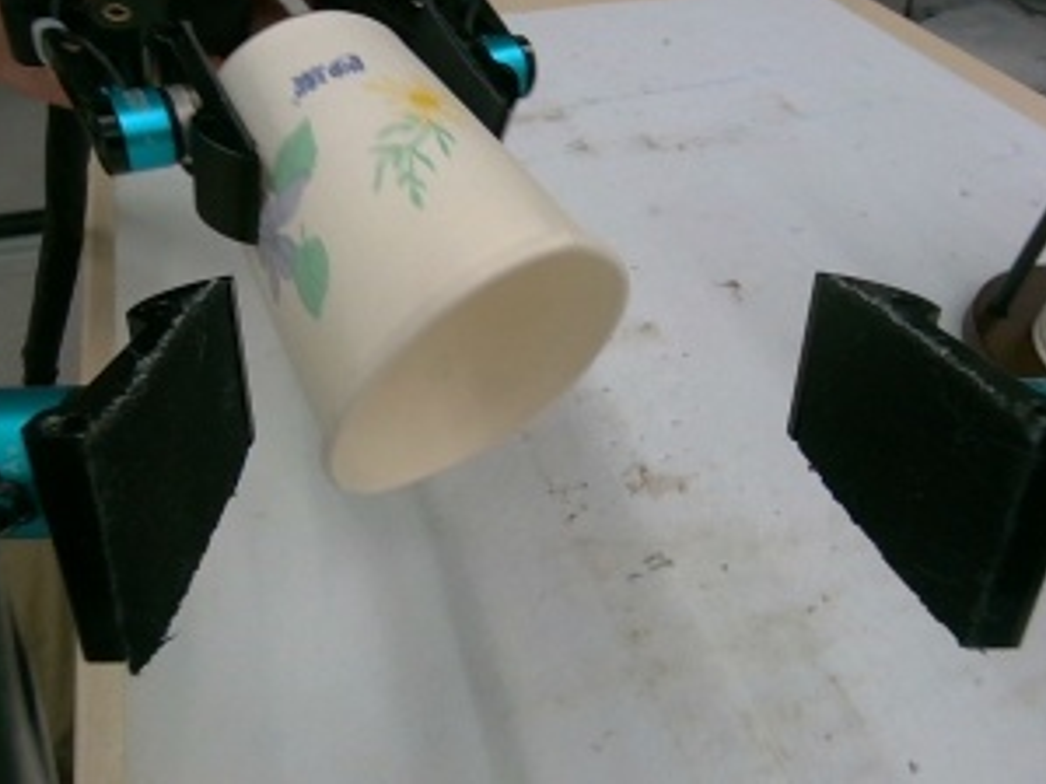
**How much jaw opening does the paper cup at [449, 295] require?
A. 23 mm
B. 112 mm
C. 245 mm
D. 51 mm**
D. 51 mm

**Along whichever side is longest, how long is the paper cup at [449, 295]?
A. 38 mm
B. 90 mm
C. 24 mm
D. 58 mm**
B. 90 mm

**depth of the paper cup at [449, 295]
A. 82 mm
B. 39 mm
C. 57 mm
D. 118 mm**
D. 118 mm

